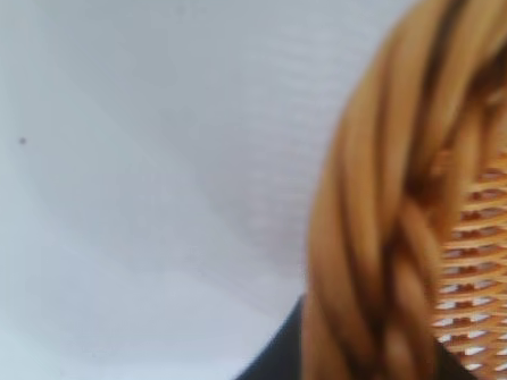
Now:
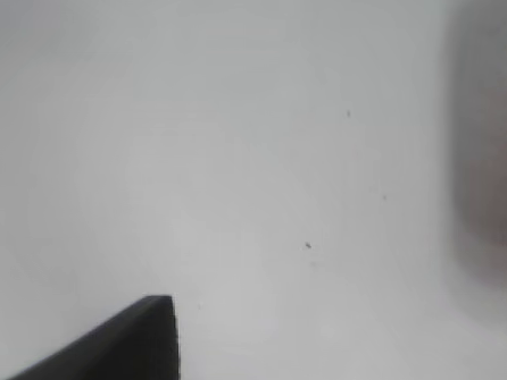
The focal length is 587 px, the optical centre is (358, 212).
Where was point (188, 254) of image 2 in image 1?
out of view
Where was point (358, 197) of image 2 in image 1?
out of view
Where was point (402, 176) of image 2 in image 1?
[47, 133]
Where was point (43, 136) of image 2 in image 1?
out of view
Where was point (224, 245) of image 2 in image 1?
out of view
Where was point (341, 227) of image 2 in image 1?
out of view
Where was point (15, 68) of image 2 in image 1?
out of view
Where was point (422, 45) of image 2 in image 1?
out of view
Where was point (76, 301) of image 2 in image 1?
out of view
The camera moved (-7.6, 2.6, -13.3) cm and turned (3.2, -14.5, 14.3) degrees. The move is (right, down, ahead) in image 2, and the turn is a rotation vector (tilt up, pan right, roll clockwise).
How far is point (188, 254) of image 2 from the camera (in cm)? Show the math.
Match in image 1: out of view, so can't triangulate
Estimated depth ≈ 33.6 cm
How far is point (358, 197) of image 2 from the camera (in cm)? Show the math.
Match in image 1: out of view, so can't triangulate
Estimated depth ≈ 33.8 cm
